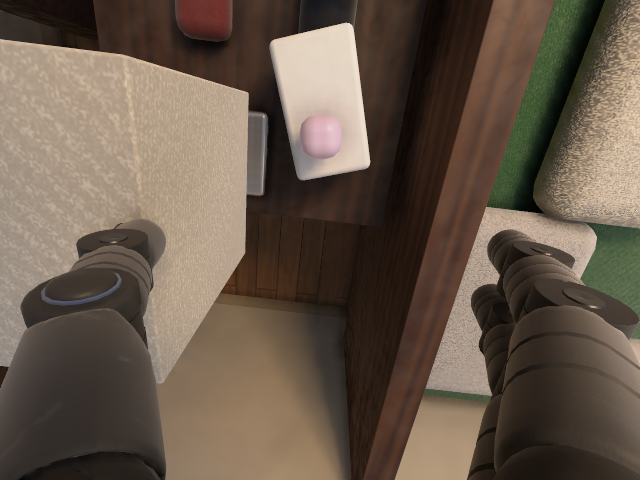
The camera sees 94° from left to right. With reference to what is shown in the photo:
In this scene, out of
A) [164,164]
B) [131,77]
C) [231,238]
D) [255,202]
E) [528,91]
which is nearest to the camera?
[131,77]

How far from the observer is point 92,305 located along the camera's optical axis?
0.080 meters

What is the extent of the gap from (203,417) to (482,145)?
997 millimetres

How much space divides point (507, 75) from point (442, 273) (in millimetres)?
276

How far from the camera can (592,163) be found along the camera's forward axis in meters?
0.609

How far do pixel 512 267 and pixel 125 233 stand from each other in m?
0.157

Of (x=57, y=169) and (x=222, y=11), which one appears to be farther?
(x=222, y=11)

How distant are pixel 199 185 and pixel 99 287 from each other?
0.161m

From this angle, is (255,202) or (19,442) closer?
(19,442)

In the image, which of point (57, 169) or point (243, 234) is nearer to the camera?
point (57, 169)

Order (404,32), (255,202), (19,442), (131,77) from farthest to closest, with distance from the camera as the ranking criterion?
(255,202) > (404,32) > (131,77) > (19,442)

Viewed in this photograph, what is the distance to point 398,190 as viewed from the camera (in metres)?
0.657

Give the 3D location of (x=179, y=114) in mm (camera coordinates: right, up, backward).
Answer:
(-88, 79, -188)

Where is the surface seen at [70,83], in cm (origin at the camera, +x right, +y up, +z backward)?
(-11.5, 7.2, -13.9)

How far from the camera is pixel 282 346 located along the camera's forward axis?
120.6 centimetres

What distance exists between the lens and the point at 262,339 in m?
1.230

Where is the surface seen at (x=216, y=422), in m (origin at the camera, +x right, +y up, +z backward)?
(-0.305, -0.538, -0.888)

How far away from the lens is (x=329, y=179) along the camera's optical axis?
611 mm

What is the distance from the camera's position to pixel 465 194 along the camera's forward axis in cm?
42.3

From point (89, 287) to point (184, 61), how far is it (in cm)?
59.4

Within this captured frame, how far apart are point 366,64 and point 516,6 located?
0.242m

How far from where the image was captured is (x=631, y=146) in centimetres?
58.8

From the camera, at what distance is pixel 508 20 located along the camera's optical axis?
13.63 inches
